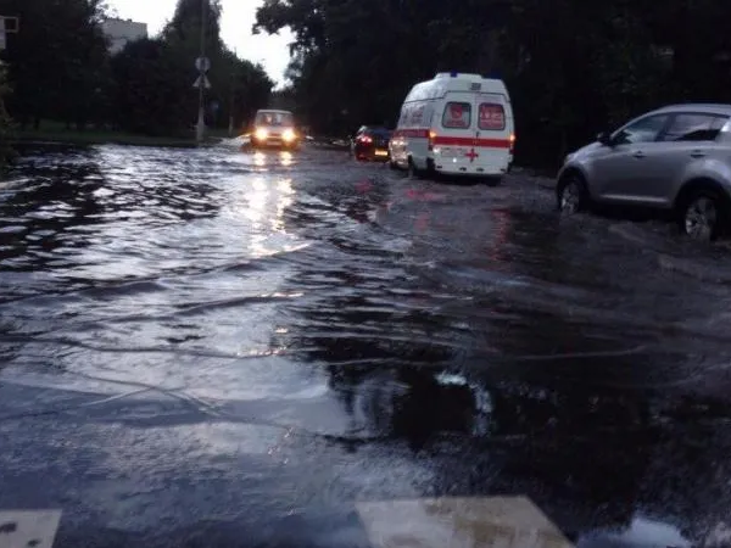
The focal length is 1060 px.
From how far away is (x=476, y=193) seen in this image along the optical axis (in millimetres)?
21188

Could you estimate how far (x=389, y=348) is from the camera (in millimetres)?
7044

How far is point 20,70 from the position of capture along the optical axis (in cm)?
5009

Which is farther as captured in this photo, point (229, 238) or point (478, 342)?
point (229, 238)

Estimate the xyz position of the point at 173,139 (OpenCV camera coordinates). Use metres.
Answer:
(-9.59, -6.73, 52.63)

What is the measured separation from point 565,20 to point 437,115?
10.8 meters

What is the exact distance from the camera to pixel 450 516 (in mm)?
4113

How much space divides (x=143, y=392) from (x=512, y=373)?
2239mm

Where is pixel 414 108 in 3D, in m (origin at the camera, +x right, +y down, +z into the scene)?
(1.18, -3.95, 25.32)

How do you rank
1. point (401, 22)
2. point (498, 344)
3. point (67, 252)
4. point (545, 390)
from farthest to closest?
point (401, 22), point (67, 252), point (498, 344), point (545, 390)

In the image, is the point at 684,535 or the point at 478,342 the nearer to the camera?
the point at 684,535

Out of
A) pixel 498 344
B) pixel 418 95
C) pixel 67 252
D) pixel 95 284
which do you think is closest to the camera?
pixel 498 344

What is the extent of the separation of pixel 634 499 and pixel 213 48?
73873 mm

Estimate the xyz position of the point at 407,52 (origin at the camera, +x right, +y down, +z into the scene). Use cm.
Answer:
(185, -973, 4655)

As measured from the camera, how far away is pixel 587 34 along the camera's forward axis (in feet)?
105

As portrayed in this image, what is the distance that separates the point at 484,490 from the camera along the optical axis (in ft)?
14.6

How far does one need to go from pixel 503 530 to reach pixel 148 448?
1.74m

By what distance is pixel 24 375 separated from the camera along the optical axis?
19.7 ft

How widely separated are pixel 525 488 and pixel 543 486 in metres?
0.10

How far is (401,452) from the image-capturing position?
4.93 meters

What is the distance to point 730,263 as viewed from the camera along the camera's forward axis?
1145 cm

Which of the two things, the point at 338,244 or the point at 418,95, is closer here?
the point at 338,244

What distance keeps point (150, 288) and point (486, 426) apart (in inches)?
173
